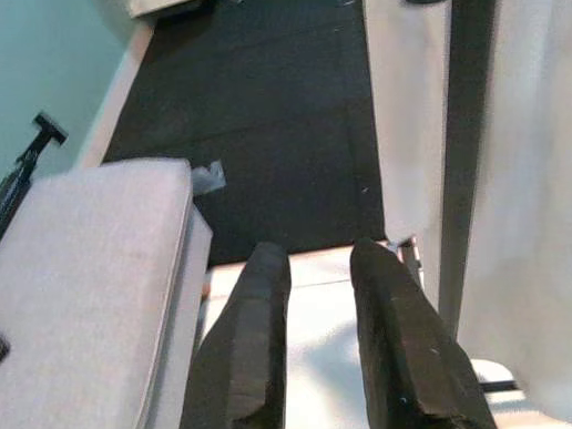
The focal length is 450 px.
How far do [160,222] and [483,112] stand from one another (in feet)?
1.866

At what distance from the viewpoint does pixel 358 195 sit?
3.314ft

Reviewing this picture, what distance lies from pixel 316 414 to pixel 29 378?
1.487 feet

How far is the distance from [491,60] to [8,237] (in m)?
0.787

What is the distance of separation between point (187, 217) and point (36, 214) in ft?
0.866

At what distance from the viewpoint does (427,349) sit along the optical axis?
0.215ft

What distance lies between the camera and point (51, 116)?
3.897ft

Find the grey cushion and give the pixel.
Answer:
[50, 269]

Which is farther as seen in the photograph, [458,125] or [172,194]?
[172,194]

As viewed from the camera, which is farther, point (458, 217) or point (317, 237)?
point (317, 237)

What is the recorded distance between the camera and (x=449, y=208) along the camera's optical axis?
0.246 meters

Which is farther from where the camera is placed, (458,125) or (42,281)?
(42,281)

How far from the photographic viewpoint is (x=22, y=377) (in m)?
0.569

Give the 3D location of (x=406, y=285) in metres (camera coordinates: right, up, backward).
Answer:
(0.021, -0.012, -0.078)

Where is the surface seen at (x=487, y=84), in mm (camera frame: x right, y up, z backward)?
(84, 54, -185)

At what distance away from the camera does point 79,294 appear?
2.064 feet

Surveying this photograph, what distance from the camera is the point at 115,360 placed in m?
0.565

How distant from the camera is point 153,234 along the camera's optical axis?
0.675m
